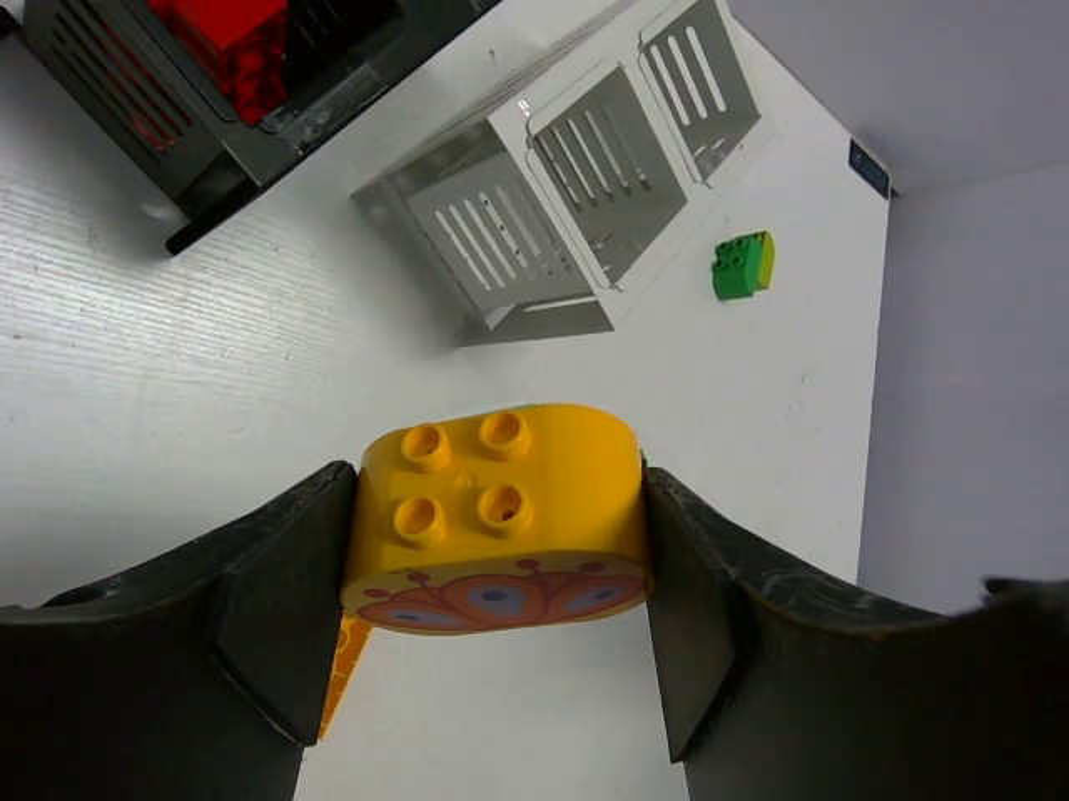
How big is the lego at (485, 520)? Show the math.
Actual span ~ 5.6 cm
Edges: (352, 534), (641, 504)
Apparent span = sqrt((641 - 352)**2 + (534 - 504)**2) = 291 px
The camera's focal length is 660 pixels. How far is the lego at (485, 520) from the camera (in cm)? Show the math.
Distance = focal length * actual span / apparent span = 660 * 5.6 / 291 = 12.7 cm
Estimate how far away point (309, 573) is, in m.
0.113
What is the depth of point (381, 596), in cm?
12.9
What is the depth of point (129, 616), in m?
0.063
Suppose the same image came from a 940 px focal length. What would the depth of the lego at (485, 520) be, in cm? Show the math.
Distance = focal length * actual span / apparent span = 940 * 5.6 / 291 = 18.1 cm
